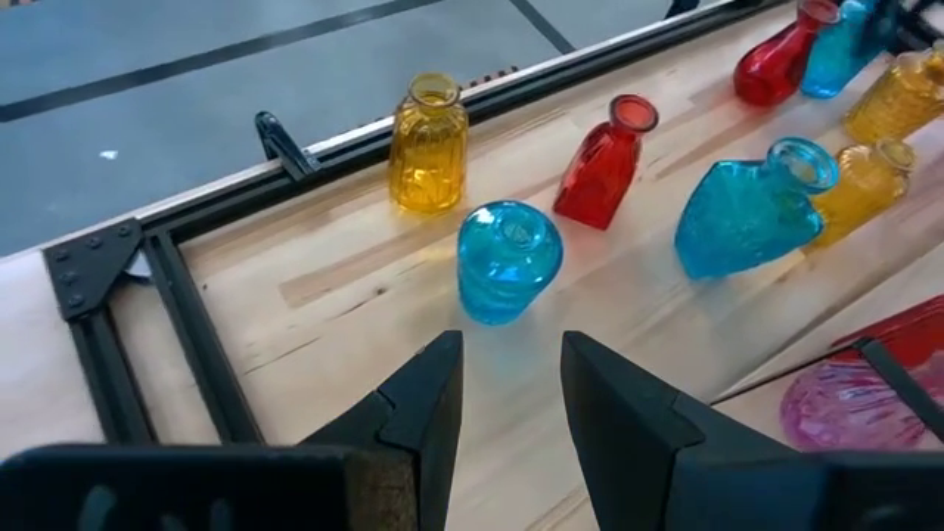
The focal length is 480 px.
- Would the claim 'the yellow vase at pixel (431, 120) sits to the left of the red vase at pixel (598, 177) from the camera's view' be a mistake?
= no
- To get farther from the yellow vase at pixel (431, 120), which way should the gripper slide sideways in the camera's view, right or left?
= right
